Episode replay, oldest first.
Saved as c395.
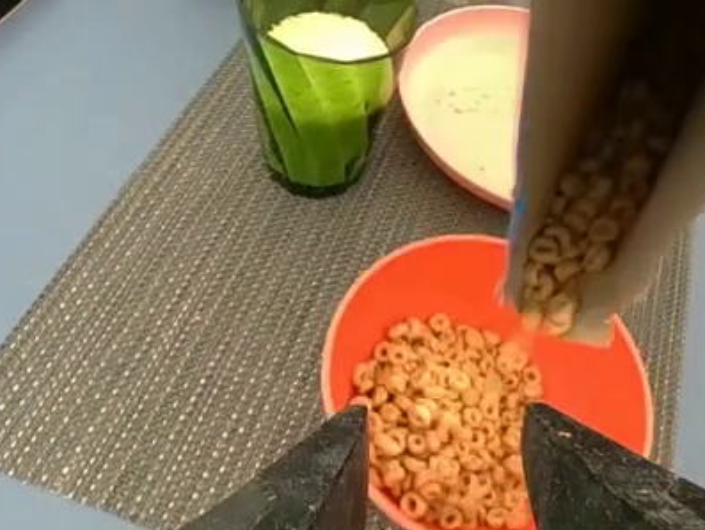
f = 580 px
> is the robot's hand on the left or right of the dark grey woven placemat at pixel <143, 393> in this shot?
Right
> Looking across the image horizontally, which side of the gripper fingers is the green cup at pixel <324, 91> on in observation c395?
Left
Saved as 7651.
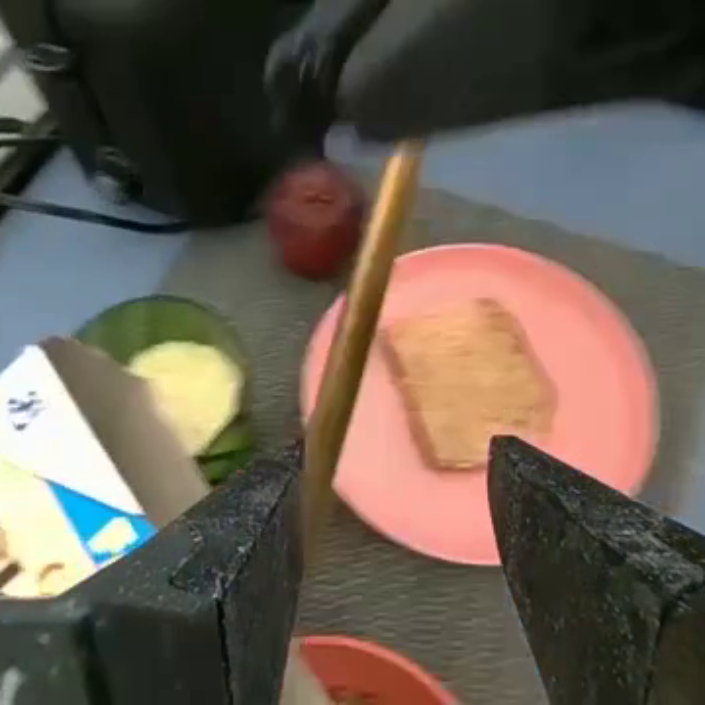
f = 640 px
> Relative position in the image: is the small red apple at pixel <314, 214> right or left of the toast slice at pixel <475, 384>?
Left
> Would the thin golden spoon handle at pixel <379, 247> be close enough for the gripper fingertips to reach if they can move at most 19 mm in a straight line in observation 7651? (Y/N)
N
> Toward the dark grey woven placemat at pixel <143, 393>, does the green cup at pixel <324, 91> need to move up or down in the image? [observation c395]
Down
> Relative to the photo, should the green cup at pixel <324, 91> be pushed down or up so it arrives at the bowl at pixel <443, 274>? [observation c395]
Down
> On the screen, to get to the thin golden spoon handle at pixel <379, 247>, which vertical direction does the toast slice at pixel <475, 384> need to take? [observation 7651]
Up
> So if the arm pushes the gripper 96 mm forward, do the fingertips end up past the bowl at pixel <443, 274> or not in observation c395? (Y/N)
N
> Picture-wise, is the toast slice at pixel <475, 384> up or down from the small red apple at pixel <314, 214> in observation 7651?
Down
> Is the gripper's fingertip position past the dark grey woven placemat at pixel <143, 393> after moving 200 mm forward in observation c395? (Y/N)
Y
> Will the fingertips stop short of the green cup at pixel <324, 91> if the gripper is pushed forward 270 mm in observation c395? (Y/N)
N
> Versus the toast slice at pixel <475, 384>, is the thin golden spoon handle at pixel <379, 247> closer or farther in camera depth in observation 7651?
Closer
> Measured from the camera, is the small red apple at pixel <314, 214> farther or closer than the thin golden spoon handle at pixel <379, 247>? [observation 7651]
Farther
